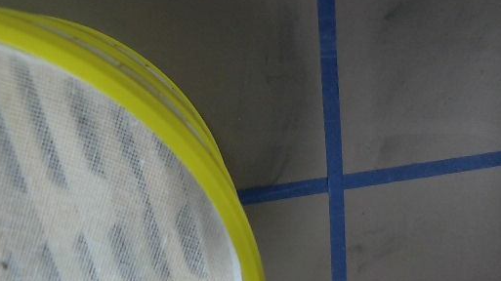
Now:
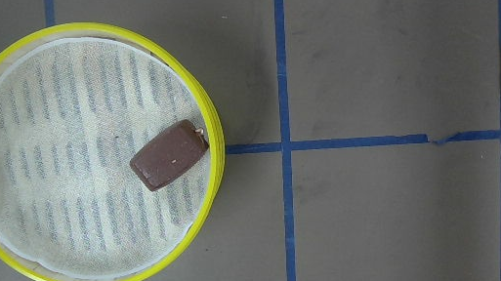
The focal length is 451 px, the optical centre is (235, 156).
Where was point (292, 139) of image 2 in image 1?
[346, 170]
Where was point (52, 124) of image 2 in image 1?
out of view
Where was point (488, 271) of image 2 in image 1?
out of view
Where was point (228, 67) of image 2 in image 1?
[228, 48]
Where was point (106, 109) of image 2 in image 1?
out of view
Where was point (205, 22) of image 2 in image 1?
out of view
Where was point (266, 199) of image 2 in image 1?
[303, 272]
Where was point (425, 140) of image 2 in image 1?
out of view
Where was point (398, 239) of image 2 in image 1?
out of view
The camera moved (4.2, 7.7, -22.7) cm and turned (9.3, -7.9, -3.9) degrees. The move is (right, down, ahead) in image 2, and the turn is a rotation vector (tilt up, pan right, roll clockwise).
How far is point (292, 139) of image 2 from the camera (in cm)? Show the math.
In image 1: (346, 170)
Lens distortion: small
With the camera's turn undone = (346, 170) rotated by (-9.3, 7.9, 3.9) degrees = (414, 257)
Shift in x = 414 - 292 = 122 px
Pixels from centre = 414 - 235 = 179 px
Depth = (focal length × move right - pixels from centre × move ahead) / shift = (451 × 4.2 - 179 × (-22.7)) / 122 = (1894.2 - (-4063.3)) / 122 = 5957.5 / 122 = 48.8 cm
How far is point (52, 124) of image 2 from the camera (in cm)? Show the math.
In image 1: out of view, so can't triangulate
Depth ≈ 40.0 cm
